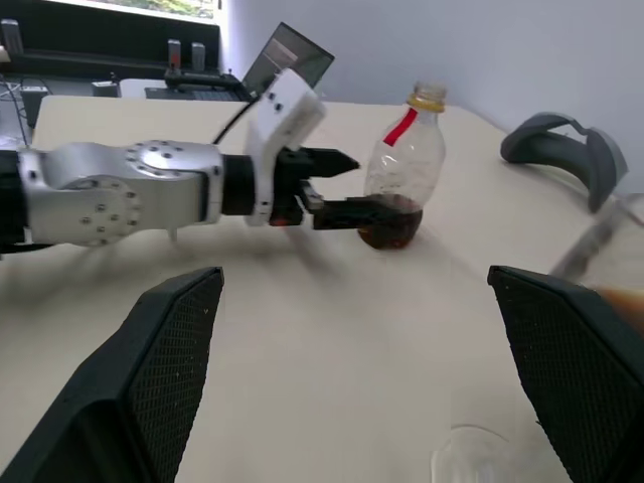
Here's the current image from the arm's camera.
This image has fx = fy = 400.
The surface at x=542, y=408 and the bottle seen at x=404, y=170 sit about 12in from each other.
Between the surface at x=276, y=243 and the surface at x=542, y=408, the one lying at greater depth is the surface at x=276, y=243.
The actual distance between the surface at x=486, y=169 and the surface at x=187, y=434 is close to 27in.
